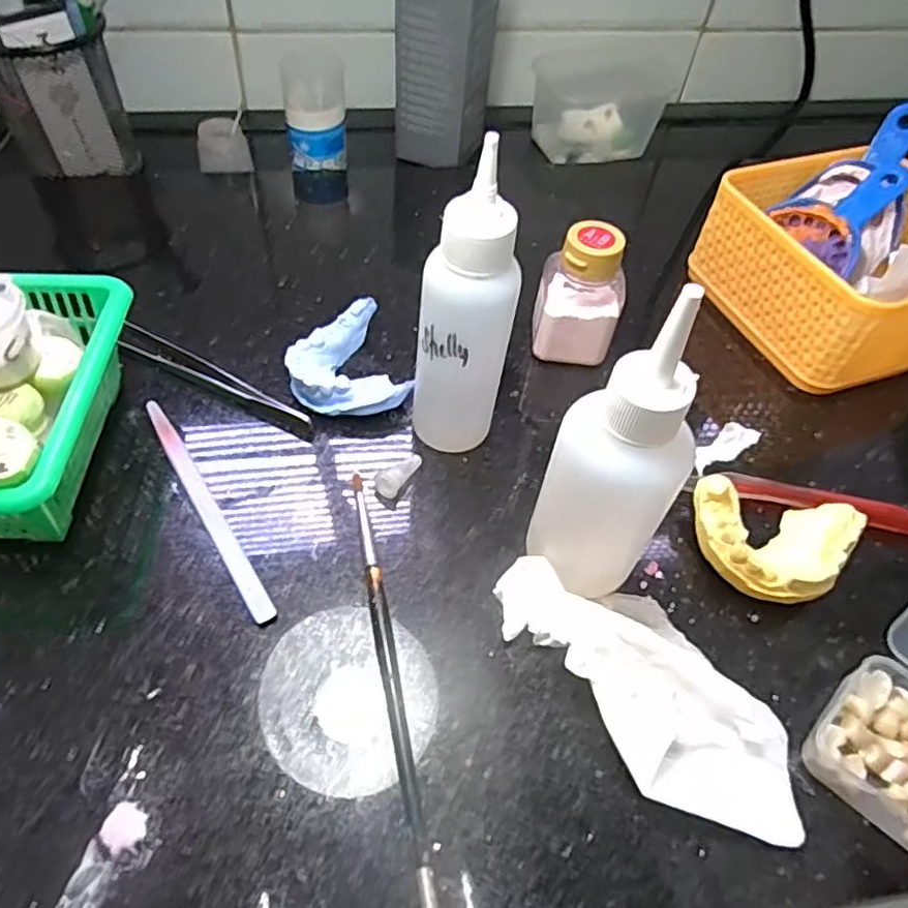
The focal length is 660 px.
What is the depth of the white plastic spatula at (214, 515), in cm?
30.4
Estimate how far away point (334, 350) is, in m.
0.338
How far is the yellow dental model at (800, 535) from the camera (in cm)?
28.9
